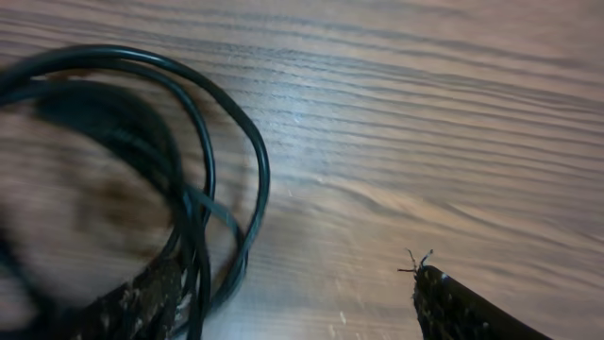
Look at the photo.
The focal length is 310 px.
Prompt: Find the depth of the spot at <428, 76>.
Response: approximately 0.187m

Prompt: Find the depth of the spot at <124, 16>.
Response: approximately 0.143m

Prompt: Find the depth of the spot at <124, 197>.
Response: approximately 0.151m

